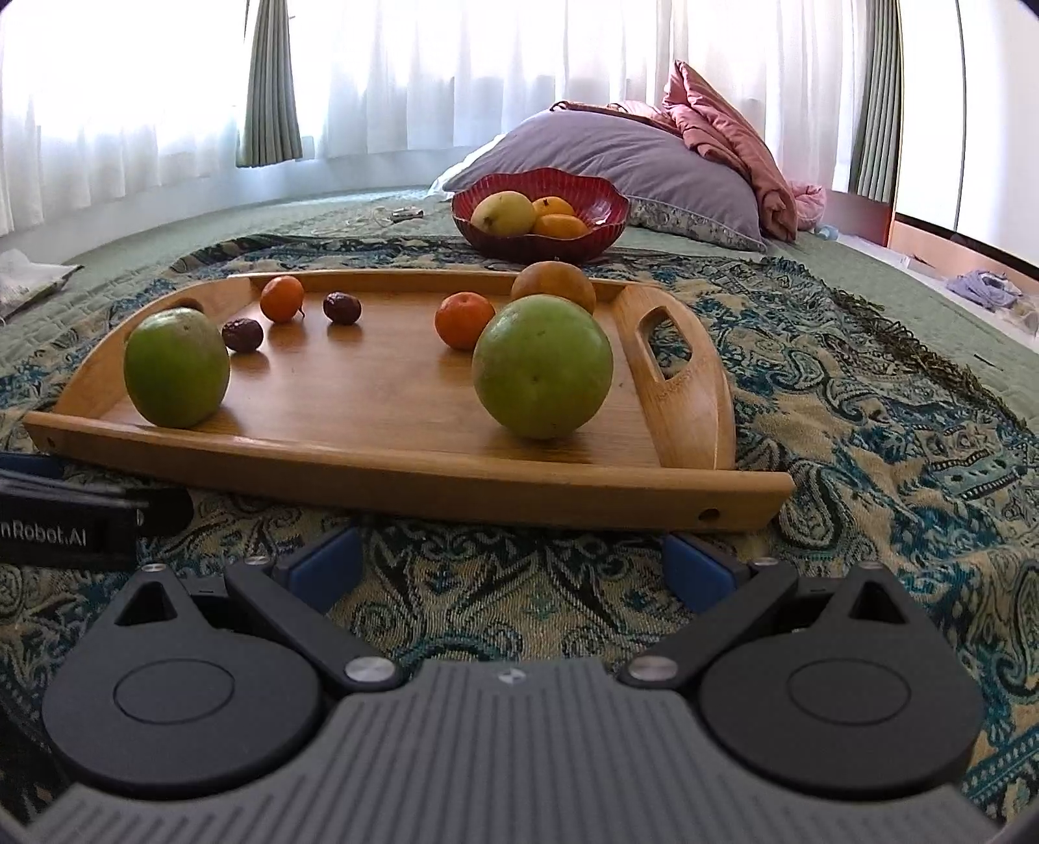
A grasp on the green fruit at pixel (543, 358) requires a jaw opening of about 54 millimetres.
The photo places the purple pillow at pixel (676, 191) at a depth of 789 millimetres.
